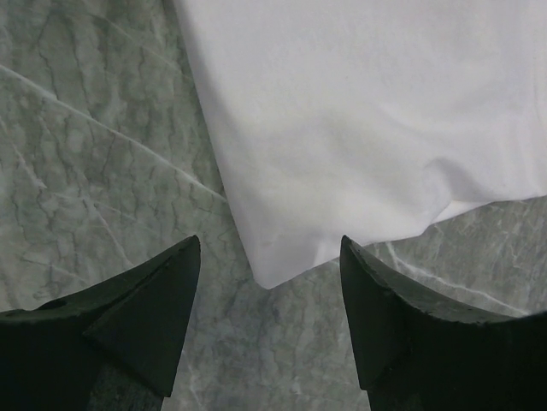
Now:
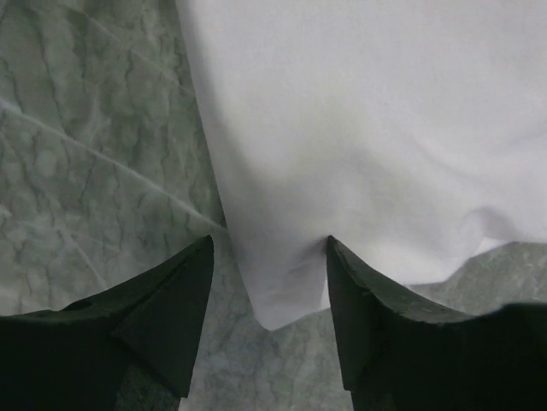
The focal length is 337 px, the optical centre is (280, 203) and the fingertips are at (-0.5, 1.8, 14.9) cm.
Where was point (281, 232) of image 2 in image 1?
[272, 196]
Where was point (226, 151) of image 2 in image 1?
[221, 126]
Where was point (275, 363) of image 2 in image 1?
[277, 331]
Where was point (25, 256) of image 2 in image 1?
[55, 224]
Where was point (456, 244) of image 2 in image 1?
[424, 197]
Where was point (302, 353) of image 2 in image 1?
[300, 320]
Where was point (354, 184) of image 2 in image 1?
[330, 148]
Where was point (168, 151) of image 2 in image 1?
[174, 129]
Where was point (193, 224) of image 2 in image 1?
[196, 194]
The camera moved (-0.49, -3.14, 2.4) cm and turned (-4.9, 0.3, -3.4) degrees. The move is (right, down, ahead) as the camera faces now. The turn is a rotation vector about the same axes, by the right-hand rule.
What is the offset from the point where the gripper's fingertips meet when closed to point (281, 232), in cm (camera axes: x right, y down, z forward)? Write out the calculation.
In image 1: (272, 196)
Lens distortion: small
Corrected for the turn = (272, 196) rotated by (4.9, -0.3, 3.4) degrees = (271, 167)
Shift in y = 167 - 232 = -65 px
Pixels from centre = 167 - 203 = -36 px
Depth = (focal length * move down - pixels from centre * move ahead) / shift = (337 * (-3.14) - (-36) * 2.4) / (-65) = (-1058.18 - (-86.4)) / (-65) = -971.78 / (-65) = 15.0 cm
Right of the camera = (x - centre x) * depth / focal length = (281 - 280) * 15.0 / 337 = 0.0 cm
Down from the camera = (y - centre y) * depth / focal length = (232 - 203) * 15.0 / 337 = 1.3 cm
From the fingertips = (right, down, depth) - fingertips = (0.0, 1.3, 15.0) - (-0.5, 1.8, 14.9) = (0.5, -0.5, 0.1) cm
Between the fingers? yes
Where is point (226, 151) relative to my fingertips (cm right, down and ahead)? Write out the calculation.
In image 1: (221, 126)
Lens distortion: small
Corrected for the turn = (221, 126) rotated by (4.9, -0.3, 3.4) degrees = (223, 91)
Shift in y = 91 - 151 = -60 px
Pixels from centre = 91 - 203 = -112 px
Depth = (focal length * move down - pixels from centre * move ahead) / shift = (337 * (-3.14) - (-112) * 2.4) / (-60) = (-1058.18 - (-268.8)) / (-60) = -789.38 / (-60) = 13.2 cm
Right of the camera = (x - centre x) * depth / focal length = (226 - 280) * 13.2 / 337 = -2.1 cm
Down from the camera = (y - centre y) * depth / focal length = (151 - 203) * 13.2 / 337 = -2.0 cm
From the fingertips = (right, down, depth) - fingertips = (-2.1, -2.0, 13.2) - (-0.5, 1.8, 14.9) = (-1.6, -3.8, -1.7) cm
Between the fingers? no
